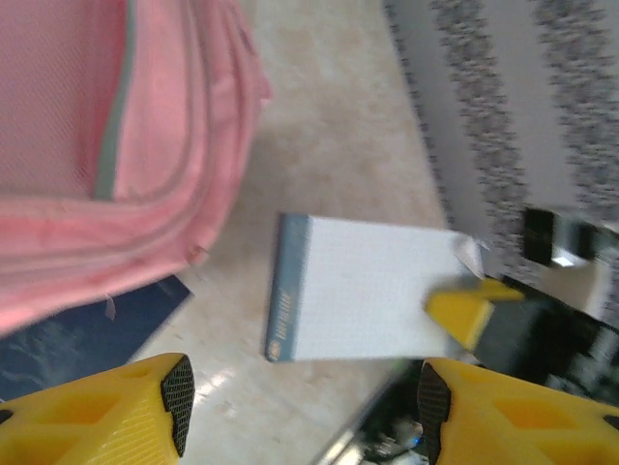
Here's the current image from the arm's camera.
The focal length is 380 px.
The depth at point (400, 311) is 253 mm.
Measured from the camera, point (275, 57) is 410 mm away.
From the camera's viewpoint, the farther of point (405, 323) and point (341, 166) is point (341, 166).
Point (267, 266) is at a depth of 367 mm.
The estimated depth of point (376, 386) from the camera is 457 mm.
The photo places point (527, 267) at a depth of 657 mm.
